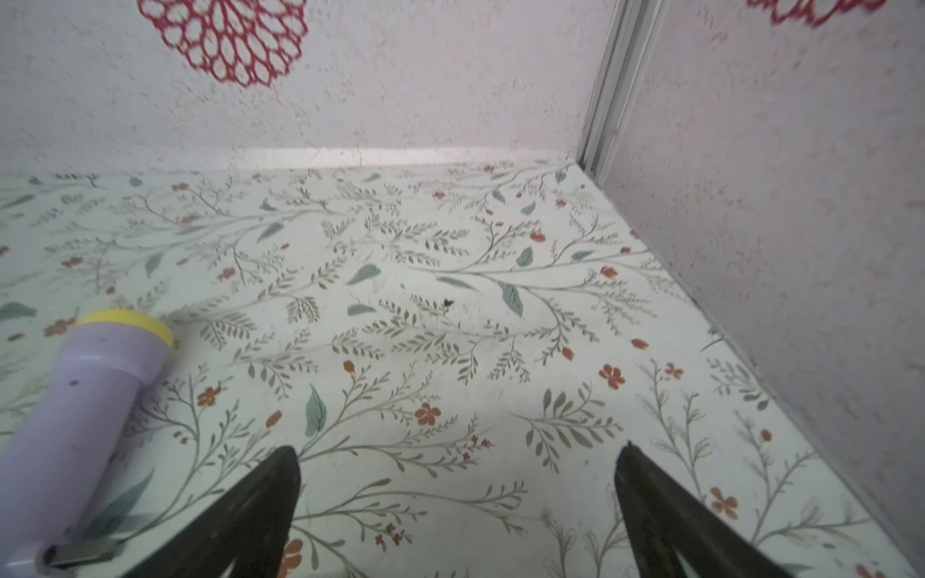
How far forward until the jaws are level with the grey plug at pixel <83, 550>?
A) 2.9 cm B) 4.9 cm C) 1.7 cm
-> C
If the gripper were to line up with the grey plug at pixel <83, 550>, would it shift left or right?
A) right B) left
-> B
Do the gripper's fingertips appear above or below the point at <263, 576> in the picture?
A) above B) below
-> A
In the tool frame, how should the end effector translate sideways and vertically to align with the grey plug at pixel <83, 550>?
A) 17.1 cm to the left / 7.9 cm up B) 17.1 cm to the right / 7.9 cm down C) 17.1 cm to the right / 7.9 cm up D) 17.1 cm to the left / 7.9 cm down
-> D
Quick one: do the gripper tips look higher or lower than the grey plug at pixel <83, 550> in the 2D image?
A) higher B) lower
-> A
